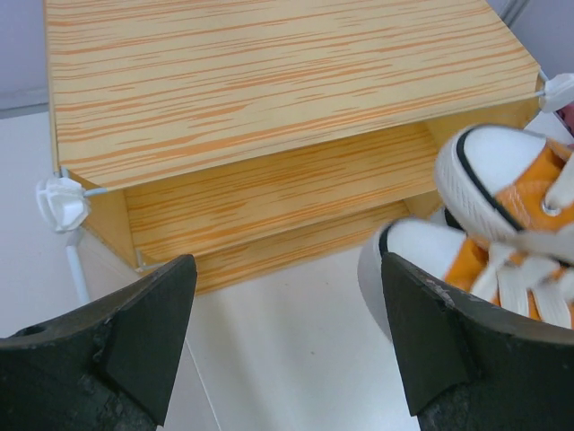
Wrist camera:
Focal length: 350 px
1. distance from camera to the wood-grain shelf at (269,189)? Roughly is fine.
419 millimetres.
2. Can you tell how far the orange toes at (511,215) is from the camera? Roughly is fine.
194 millimetres.
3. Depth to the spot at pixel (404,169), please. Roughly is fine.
447 millimetres.
